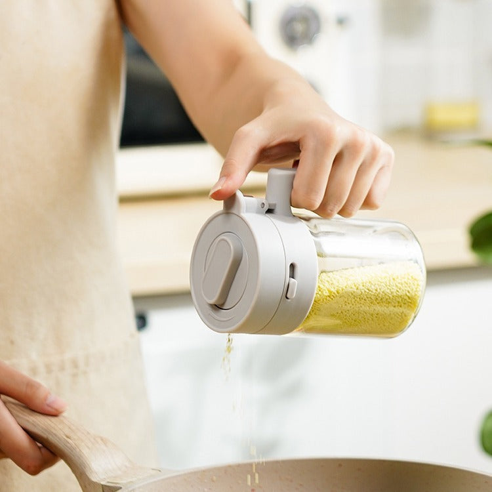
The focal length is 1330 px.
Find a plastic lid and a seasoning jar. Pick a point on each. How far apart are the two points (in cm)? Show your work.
Plastic lid: at (254, 264), depth: about 71.4 cm
Seasoning jar: at (302, 269), depth: about 73.0 cm
Offset across the image: about 2.7 cm
Depth offset = 73.0 - 71.4 = 1.6 cm
Total distance = sqrt(offset across the image^2 + depth offset^2) = sqrt(2.7^2 + 1.6^2) = 3.1 cm
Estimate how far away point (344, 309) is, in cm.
76.1
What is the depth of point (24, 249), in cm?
95.5
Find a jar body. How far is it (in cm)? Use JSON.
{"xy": [364, 277], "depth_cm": 76.6}
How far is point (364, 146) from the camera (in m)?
0.780
